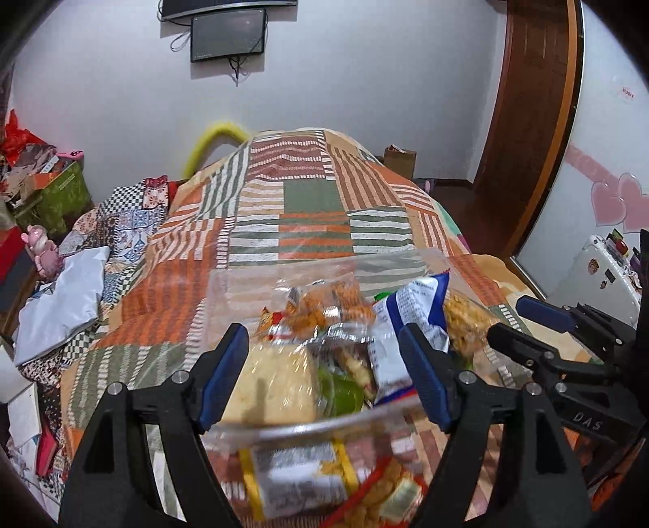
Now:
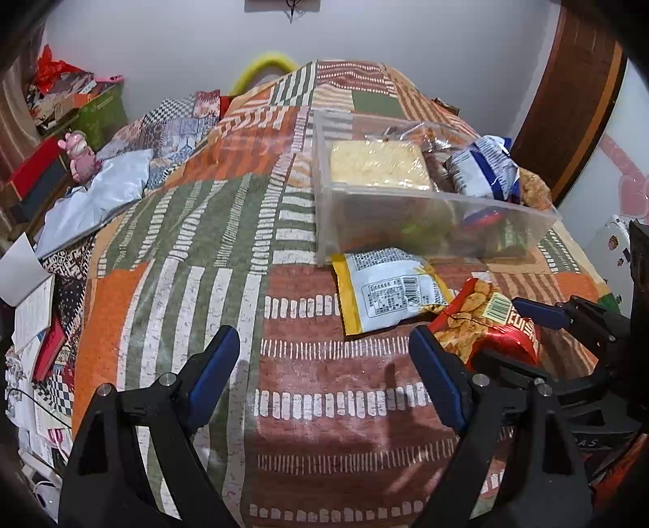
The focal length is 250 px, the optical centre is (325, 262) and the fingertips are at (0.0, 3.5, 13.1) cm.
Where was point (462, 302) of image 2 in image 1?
[366, 491]
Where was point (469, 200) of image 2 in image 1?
[365, 417]
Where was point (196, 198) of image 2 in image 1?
[127, 367]
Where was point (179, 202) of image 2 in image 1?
[115, 370]
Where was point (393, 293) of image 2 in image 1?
[289, 495]
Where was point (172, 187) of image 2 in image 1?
[109, 346]
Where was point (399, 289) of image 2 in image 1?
[294, 492]
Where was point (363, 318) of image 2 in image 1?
[266, 510]
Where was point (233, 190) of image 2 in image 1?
[154, 367]
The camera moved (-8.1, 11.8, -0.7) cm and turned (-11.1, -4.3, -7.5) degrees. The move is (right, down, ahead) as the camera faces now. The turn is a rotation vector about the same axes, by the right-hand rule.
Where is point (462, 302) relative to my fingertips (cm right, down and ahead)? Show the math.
Same point in image 1: (366, 491)
Lens distortion: too large to triangulate
Depth ≈ 16.1 cm
Right of the camera ≈ 10.0 cm
Down from the camera ≈ 2.9 cm
From the fingertips = (right, down, depth) - fingertips = (10.0, 2.9, 16.1) - (0.0, 3.5, 13.1) = (10.0, -0.6, 3.0) cm
Between the fingers? no
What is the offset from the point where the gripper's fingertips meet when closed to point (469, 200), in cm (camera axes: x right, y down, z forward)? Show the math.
Same point in image 1: (365, 417)
Lens distortion: too large to triangulate
Depth ≈ 15.7 cm
Right of the camera ≈ 10.6 cm
Down from the camera ≈ -4.5 cm
From the fingertips = (right, down, depth) - fingertips = (10.6, -4.5, 15.7) - (0.0, 3.5, 13.1) = (10.6, -8.0, 2.6) cm
Between the fingers? no
